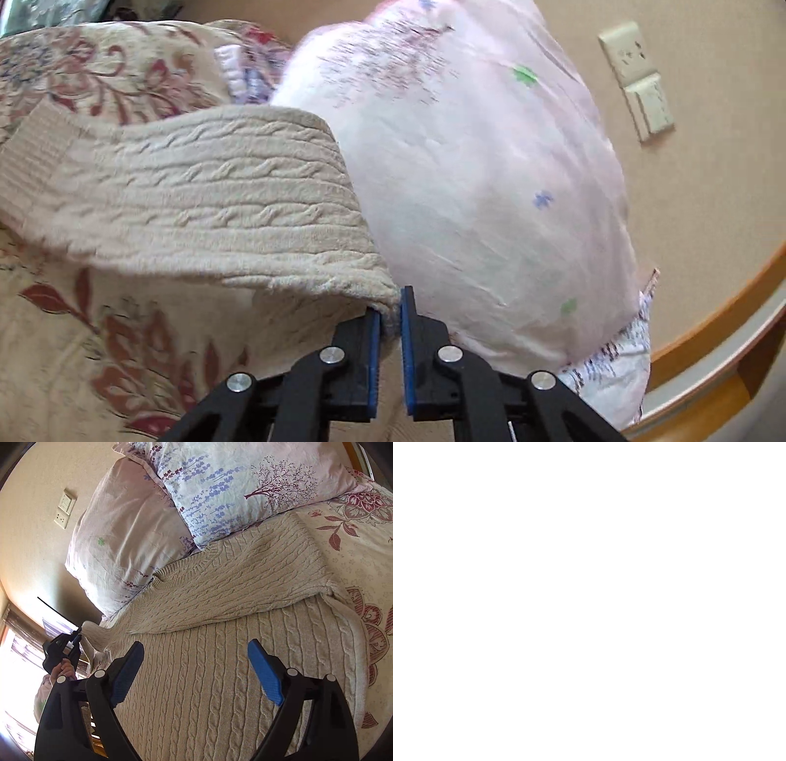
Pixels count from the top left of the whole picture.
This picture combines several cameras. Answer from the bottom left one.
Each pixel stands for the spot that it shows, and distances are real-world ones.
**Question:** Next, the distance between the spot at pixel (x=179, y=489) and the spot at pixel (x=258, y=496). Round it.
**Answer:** They're about 0.15 metres apart.

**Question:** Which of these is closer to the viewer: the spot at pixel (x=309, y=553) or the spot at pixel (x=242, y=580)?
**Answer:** That's the spot at pixel (x=309, y=553).

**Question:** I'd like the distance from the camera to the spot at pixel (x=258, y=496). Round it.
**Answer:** Roughly 0.19 metres from the viewpoint.

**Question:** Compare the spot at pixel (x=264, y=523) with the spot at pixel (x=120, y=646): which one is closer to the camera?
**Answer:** The spot at pixel (x=264, y=523) is nearer the lens.

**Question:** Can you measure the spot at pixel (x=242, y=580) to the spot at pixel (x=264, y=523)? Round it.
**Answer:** About 0.14 metres apart.

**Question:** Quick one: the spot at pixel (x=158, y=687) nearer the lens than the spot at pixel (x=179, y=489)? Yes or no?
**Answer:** yes

